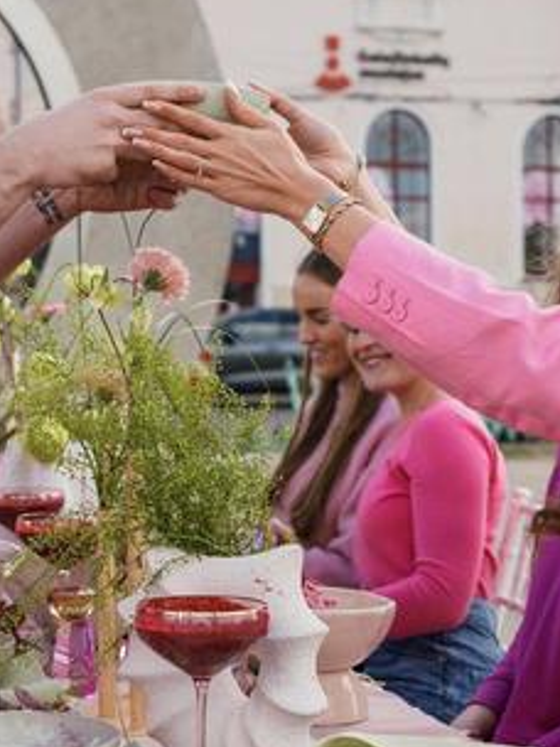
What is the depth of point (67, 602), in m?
2.234
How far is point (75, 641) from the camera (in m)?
2.359
